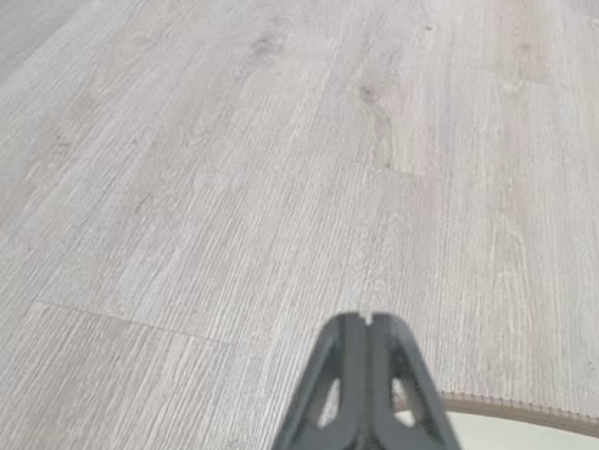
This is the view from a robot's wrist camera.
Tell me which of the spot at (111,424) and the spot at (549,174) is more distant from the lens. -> The spot at (549,174).
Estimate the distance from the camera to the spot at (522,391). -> 64.2 cm.
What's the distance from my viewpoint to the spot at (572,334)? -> 70.5 cm.
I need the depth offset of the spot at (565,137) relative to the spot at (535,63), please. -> -15.1 cm.
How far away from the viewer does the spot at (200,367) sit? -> 63.3 cm.
